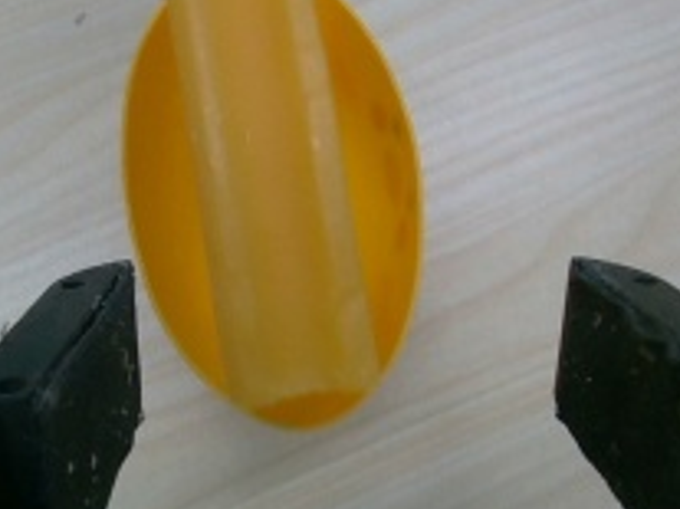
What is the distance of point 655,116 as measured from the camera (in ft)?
0.875

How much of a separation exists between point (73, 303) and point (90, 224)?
0.516 ft

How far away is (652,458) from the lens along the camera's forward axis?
0.084 m

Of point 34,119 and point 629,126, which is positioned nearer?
point 34,119

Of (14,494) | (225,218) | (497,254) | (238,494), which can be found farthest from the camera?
(497,254)

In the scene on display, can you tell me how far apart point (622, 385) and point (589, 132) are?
0.190 meters

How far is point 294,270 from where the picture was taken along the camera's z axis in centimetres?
15.7

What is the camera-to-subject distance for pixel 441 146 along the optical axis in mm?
255

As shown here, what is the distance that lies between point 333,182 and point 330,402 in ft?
0.186

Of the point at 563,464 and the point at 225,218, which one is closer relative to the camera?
the point at 225,218

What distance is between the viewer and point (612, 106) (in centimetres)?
26.5

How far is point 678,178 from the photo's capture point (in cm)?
26.3

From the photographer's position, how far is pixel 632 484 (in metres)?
0.088

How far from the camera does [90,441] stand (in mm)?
79

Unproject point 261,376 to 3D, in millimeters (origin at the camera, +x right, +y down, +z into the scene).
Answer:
(-18, 27, 159)

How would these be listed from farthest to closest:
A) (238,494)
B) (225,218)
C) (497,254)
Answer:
(497,254) > (238,494) > (225,218)

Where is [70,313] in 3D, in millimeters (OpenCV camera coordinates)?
(-33, 7, 84)

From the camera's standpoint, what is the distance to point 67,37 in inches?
9.70

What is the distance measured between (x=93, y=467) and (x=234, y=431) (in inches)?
5.97

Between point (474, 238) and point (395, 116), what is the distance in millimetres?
67

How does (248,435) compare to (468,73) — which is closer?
(248,435)

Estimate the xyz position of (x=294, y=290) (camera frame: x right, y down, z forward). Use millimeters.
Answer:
(-10, 8, 157)
